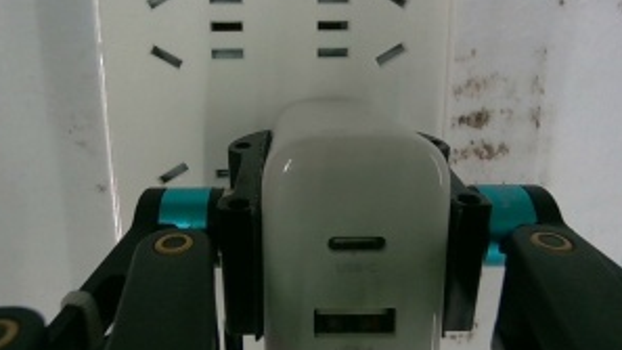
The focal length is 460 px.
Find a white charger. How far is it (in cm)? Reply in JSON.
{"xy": [357, 177], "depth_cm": 7.1}
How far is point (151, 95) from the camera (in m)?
0.109
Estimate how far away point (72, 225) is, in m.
0.143
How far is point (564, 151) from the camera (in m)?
0.152
